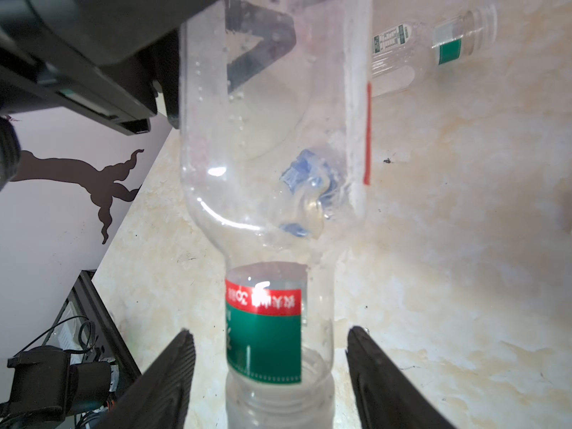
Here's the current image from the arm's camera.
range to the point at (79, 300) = 53.8 centimetres
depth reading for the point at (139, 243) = 49.8 centimetres
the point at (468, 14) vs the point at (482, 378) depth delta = 5.0 centimetres
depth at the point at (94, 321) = 47.4 centimetres
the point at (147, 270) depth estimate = 45.5 centimetres
